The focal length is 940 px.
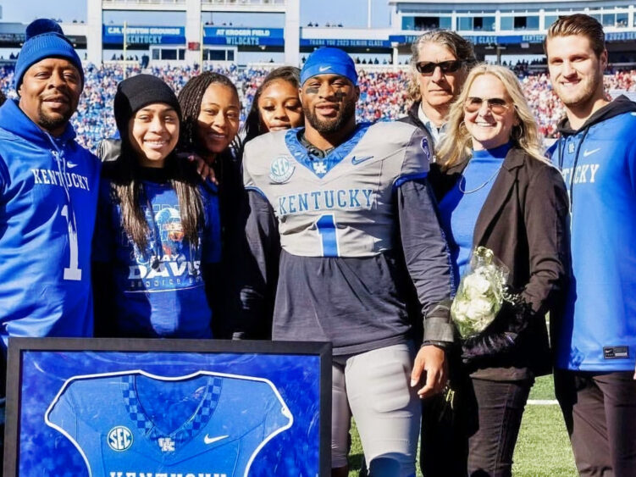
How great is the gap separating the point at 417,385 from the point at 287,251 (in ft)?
2.25

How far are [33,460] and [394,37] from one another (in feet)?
221

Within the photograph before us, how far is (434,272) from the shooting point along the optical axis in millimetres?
3337

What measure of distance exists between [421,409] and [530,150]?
3.42 feet

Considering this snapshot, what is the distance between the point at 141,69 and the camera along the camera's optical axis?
57.1 m

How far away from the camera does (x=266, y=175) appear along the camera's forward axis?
350cm

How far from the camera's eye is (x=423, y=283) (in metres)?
3.35

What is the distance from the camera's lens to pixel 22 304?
3136 millimetres

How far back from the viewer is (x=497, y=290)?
3.21 meters

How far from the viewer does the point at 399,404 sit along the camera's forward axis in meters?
3.31

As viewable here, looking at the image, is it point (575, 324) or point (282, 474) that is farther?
point (575, 324)

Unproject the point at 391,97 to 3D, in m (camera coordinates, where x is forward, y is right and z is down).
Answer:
(51.28, 3.99, -7.62)

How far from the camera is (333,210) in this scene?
337 cm

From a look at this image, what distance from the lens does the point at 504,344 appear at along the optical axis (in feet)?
10.9

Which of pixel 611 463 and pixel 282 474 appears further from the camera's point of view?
pixel 611 463

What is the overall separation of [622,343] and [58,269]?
1996 millimetres

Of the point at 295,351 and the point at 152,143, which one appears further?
the point at 152,143

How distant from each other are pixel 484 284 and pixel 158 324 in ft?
3.84

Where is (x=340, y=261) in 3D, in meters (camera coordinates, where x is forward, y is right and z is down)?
(3.40, 0.08, 0.08)

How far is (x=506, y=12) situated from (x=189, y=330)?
69.0 m

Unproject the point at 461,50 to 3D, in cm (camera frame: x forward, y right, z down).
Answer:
(433, 66, -86)
